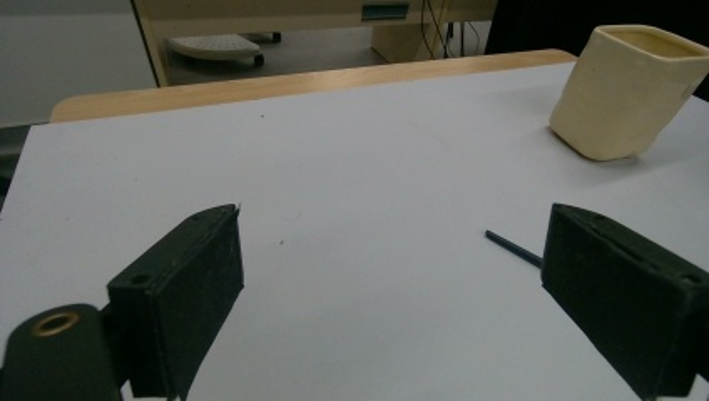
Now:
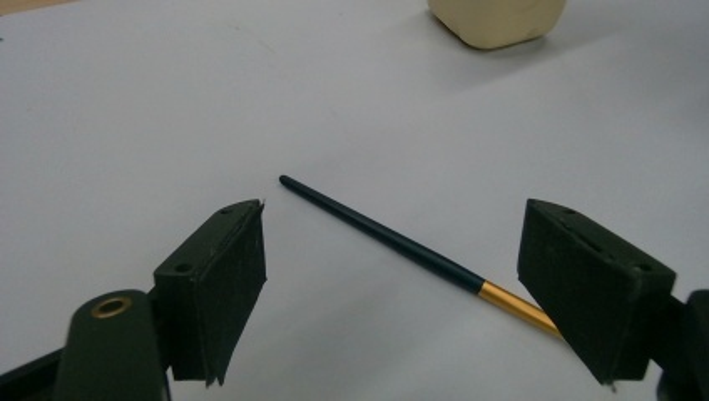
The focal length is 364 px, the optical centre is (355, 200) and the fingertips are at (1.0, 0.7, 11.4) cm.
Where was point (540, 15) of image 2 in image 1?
[640, 142]
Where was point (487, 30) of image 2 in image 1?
[604, 146]
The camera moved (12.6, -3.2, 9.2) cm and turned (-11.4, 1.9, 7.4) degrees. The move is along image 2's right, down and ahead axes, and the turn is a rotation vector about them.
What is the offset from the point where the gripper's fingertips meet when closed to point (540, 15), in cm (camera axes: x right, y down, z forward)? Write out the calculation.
Same point in image 1: (640, 142)
Lens distortion: small
With the camera's turn undone = (640, 142) rotated by (11.4, -1.9, -7.4) degrees = (623, 29)
Disparity in x = 623 - 540 = 83 px
Pixels from centre = 623 - 355 = 268 px
Depth = (focal length * move right - pixels from centre * move ahead) / disparity = (364 * 12.6 - 268 * 9.2) / 83 = (4586.4 - 2465.6) / 83 = 2120.8 / 83 = 25.6 cm
Right of the camera ~ 13.3 cm
Down from the camera ~ -13.2 cm
From the fingertips = (right, down, depth) - fingertips = (13.3, -13.2, 25.6) - (1.0, 0.7, 11.4) = (12.3, -13.9, 14.2) cm
Between the fingers? no
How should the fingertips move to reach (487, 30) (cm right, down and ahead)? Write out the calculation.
Same point in image 1: (604, 146)
Lens distortion: small
With the camera's turn undone = (604, 146) rotated by (11.4, -1.9, -7.4) degrees = (587, 38)
Disparity in x = 587 - 487 = 100 px
Pixels from centre = 587 - 355 = 232 px
Depth = (focal length * move right - pixels from centre * move ahead) / disparity = (364 * 12.6 - 232 * 9.2) / 100 = (4586.4 - 2134.4) / 100 = 2452 / 100 = 24.5 cm
Right of the camera = (x - centre x) * depth / focal length = (487 - 355) * 24.5 / 364 = 8.9 cm
Down from the camera = (y - centre y) * depth / focal length = (30 - 200) * 24.5 / 364 = -11.4 cm
From the fingertips = (right, down, depth) - fingertips = (8.9, -11.4, 24.5) - (1.0, 0.7, 11.4) = (7.9, -12.1, 13.1) cm
Between the fingers? no
